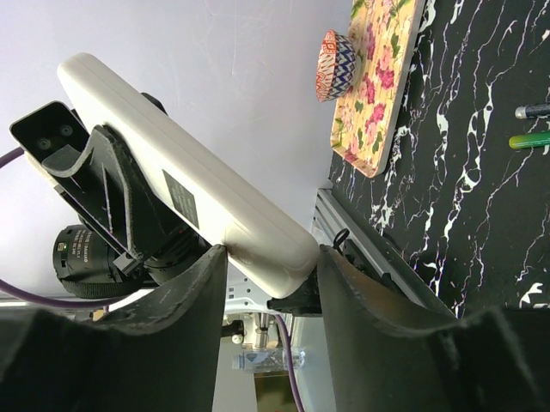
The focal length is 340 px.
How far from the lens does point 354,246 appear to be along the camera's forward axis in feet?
1.857

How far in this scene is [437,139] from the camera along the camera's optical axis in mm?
375

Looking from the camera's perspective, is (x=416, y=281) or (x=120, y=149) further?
(x=416, y=281)

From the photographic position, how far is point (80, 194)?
0.208 metres

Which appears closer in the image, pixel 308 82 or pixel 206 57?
pixel 206 57

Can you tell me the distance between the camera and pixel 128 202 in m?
0.161

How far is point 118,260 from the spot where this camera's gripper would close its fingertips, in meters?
0.108

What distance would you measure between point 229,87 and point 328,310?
2.002ft

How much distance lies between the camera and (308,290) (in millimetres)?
455

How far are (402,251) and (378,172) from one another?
0.391 ft

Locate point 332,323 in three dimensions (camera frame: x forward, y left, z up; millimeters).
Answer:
(111, -18, -38)

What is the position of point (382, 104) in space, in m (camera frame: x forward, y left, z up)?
(0.486, -0.151, 0.153)

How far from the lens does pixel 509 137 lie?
0.928ft

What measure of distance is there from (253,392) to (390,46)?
2.570 m

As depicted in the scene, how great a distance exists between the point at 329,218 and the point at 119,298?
47.5 cm

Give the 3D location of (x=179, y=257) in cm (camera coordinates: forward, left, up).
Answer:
(26.6, 7.8, -3.8)

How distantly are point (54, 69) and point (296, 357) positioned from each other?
808mm

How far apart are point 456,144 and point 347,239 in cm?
28.0

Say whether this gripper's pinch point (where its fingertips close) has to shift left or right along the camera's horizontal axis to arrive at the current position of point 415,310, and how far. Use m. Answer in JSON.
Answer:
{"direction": "right", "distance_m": 0.034}

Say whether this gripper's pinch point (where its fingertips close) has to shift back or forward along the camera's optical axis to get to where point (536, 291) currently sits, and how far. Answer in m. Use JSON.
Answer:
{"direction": "forward", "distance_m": 0.106}

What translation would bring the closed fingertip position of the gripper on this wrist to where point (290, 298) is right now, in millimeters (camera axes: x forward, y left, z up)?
(308, -18, -101)

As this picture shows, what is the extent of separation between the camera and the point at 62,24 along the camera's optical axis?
56.5cm

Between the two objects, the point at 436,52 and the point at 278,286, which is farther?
the point at 436,52

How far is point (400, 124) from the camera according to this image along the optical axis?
0.449m

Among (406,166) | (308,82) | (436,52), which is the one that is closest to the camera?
(436,52)

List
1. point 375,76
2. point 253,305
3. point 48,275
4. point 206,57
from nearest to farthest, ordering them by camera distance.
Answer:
point 253,305 → point 375,76 → point 206,57 → point 48,275

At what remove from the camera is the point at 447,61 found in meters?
0.362
